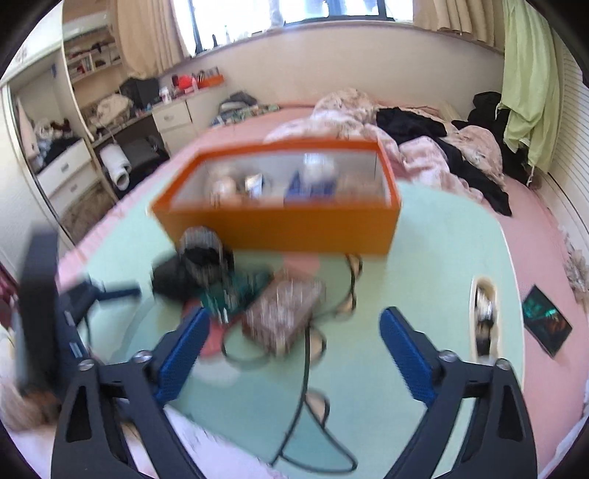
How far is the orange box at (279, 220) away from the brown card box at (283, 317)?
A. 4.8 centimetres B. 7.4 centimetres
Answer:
B
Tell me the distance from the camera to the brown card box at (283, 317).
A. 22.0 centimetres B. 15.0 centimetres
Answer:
B
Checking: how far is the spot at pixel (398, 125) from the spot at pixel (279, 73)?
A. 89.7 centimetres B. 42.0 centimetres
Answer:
A
